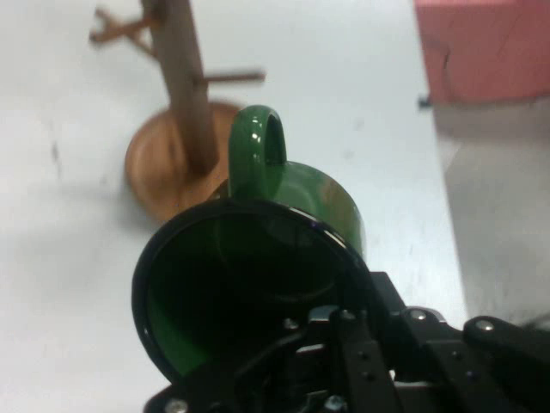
Where along the depth axis is the mug tree near (180, 112), counting from the camera? Report lengths in millimetres. Return JSON. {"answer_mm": 408}
Calculate the distance from the spot at pixel (443, 21) to the mug tree near (180, 112). Report lengths in millimetres. Return JSON. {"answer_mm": 853}
Checking: how far is the spot at pixel (489, 73) from my camera right now? Report lengths in millimetres. Return JSON. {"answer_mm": 1238}
Which is at a greater distance from the camera, the spot at pixel (96, 240) or the spot at pixel (443, 21)? Return JSON. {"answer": "spot at pixel (443, 21)"}
